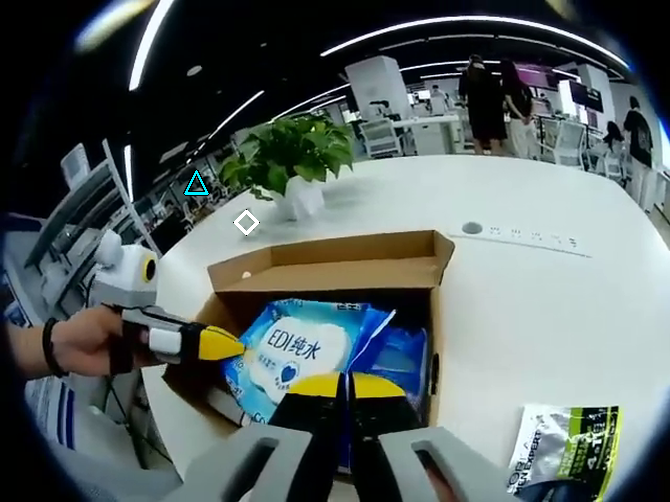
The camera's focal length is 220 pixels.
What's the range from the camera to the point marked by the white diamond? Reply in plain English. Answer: Roughly 62.9 cm.
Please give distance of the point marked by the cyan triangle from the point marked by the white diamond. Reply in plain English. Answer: About 584.1 cm.
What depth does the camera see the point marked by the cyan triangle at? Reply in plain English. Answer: About 464.0 cm.
